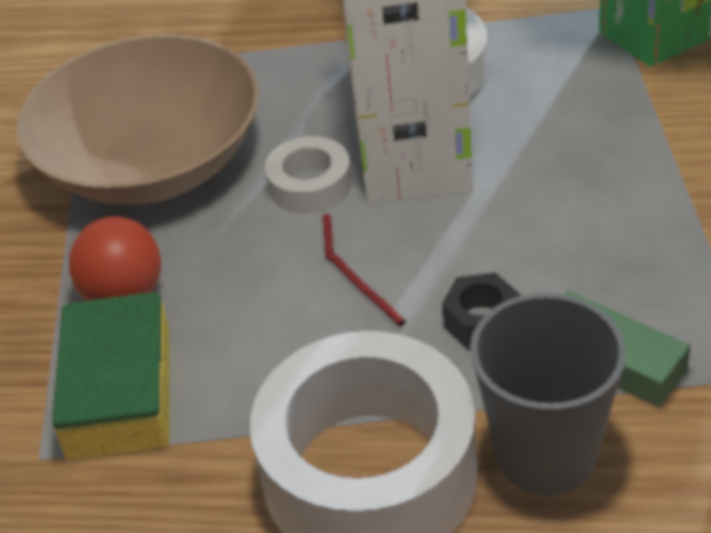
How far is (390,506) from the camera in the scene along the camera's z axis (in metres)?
0.617

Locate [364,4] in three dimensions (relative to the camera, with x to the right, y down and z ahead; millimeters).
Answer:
(5, -145, 730)

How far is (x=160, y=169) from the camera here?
87.1 cm

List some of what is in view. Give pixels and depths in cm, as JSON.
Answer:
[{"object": "sponge", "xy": [112, 376], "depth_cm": 70.7}, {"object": "box", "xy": [405, 12], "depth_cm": 73.6}]

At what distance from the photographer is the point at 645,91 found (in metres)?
0.890

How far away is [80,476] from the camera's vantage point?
704 millimetres

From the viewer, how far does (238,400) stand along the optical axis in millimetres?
731

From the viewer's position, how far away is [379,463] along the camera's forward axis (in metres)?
0.694

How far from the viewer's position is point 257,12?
1.002 m

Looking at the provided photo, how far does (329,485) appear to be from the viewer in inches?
24.68
